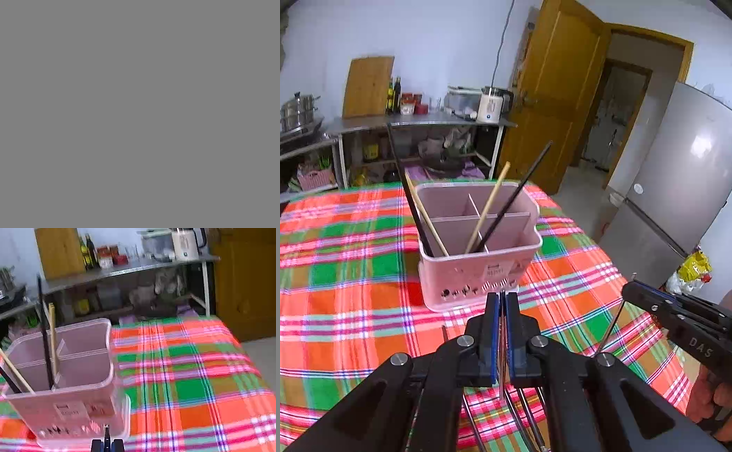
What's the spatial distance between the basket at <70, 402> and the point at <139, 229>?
I'd say 63.6 inches.
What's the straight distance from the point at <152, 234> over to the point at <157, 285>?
The distance is about 16.0 inches.
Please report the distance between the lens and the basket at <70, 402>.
I'd estimate 9.4 inches.
